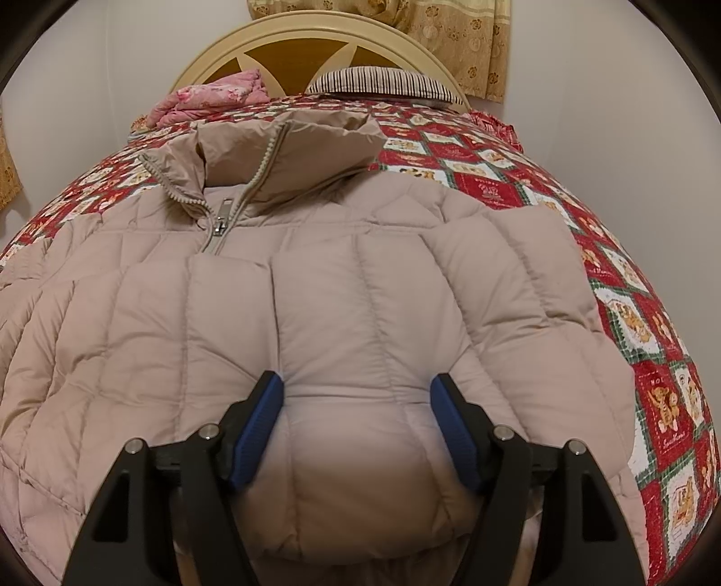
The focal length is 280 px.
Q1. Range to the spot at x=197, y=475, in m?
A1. 0.053

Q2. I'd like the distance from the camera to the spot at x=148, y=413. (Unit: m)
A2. 0.083

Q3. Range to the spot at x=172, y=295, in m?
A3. 0.114

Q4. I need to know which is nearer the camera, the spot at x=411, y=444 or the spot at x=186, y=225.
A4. spot at x=411, y=444

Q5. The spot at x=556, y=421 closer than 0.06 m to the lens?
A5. nope

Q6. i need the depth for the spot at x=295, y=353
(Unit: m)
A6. 0.112

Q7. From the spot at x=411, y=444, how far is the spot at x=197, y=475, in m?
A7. 0.070

